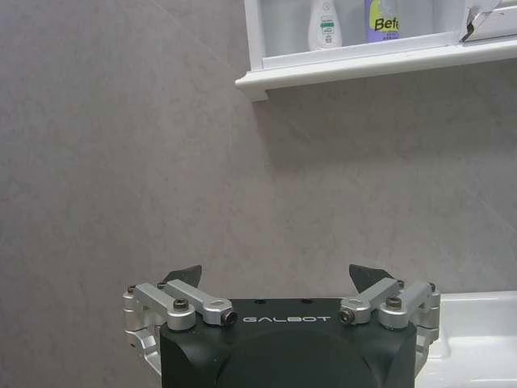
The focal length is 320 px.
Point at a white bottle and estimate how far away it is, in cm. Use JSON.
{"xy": [324, 26], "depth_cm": 44.1}
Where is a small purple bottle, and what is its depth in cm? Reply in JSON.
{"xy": [383, 24], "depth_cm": 43.0}
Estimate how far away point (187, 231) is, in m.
0.597
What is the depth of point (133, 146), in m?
0.585
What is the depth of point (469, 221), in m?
0.524
